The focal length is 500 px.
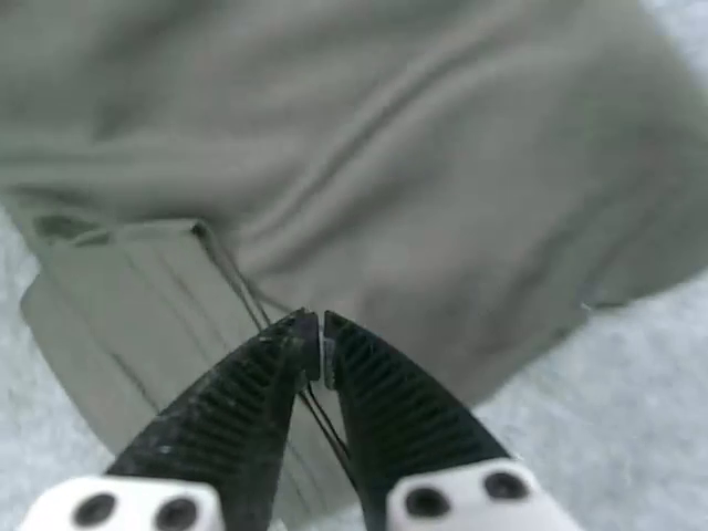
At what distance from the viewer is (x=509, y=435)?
0.19 meters

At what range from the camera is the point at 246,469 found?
0.08 meters

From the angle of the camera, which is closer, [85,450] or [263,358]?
[263,358]

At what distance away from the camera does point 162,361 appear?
156 millimetres

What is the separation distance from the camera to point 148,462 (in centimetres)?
8.2

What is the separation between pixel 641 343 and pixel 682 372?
2.3 centimetres

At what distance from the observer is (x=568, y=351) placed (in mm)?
181

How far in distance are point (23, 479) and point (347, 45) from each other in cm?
17.1

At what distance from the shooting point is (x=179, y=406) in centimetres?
9.5

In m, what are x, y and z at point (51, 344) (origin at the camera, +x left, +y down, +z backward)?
(0.090, 0.026, -0.154)

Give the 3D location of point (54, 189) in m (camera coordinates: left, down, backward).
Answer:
(0.082, -0.020, -0.141)

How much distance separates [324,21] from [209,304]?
8.8 centimetres

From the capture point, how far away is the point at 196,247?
0.493 ft

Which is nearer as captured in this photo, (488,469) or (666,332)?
(488,469)

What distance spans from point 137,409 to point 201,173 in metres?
0.08

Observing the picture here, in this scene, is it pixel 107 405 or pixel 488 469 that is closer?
pixel 488 469

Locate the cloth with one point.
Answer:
[420, 166]

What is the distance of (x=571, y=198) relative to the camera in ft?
0.49
